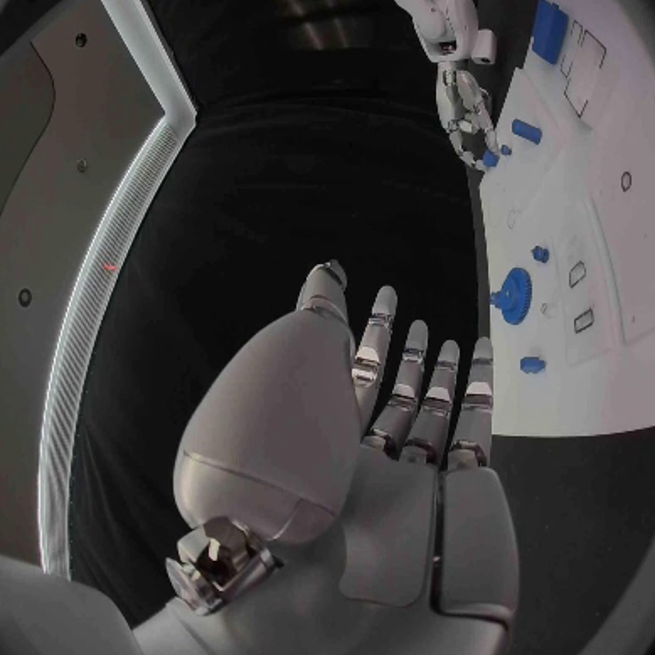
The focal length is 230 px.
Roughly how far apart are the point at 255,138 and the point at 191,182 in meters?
0.395

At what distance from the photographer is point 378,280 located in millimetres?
680

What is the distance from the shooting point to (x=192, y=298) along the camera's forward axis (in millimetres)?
782

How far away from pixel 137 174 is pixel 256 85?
33.63 inches

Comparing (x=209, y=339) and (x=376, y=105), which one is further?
(x=376, y=105)

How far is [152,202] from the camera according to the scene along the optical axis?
40.74 inches

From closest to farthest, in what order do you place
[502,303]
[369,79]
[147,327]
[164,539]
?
[502,303] → [164,539] → [147,327] → [369,79]

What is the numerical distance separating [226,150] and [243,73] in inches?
19.02

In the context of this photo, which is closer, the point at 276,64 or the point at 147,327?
the point at 147,327

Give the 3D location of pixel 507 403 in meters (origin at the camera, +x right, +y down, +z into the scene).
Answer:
(0.222, 0.078, 0.230)

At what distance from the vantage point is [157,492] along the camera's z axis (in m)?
0.606

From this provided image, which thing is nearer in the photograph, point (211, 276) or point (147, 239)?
point (211, 276)

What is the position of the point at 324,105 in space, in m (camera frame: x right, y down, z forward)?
(-0.006, -0.933, 0.984)

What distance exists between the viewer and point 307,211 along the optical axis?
79.3cm

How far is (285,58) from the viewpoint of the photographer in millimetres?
920

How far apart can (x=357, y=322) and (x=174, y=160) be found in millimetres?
1442

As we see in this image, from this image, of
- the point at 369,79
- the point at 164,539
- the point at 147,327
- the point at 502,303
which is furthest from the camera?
the point at 369,79

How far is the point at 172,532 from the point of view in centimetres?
56.2

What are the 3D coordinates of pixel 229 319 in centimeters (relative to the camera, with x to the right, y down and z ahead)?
(-32.8, -2.0, 73.1)

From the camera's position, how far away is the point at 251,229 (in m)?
0.816

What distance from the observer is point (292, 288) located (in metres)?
0.720

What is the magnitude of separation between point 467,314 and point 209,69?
1.739 m

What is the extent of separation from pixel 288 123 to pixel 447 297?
1.004 meters
